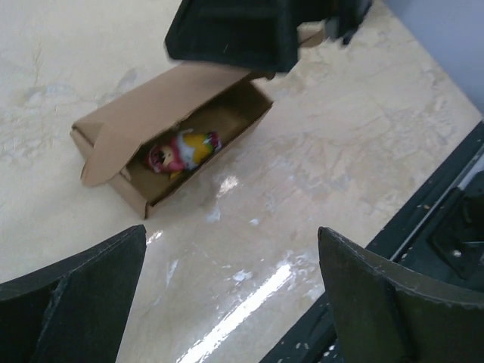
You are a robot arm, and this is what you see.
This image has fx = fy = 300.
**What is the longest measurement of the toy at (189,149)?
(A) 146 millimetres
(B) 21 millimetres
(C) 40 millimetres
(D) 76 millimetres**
(D) 76 millimetres

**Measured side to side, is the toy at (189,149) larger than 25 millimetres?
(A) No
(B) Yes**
(B) Yes

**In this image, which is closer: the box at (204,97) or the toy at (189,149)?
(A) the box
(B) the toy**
(A) the box

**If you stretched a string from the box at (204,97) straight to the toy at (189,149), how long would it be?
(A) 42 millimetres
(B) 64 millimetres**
(B) 64 millimetres

